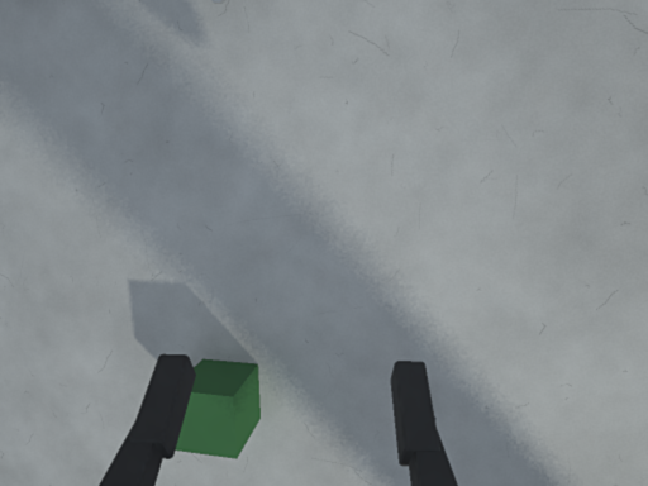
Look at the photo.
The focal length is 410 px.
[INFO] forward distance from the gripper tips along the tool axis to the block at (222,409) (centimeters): 3
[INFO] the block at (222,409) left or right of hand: left
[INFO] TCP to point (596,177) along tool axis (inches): 4
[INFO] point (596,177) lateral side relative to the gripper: right
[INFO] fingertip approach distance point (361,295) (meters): 0.08
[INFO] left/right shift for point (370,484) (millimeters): right by 37
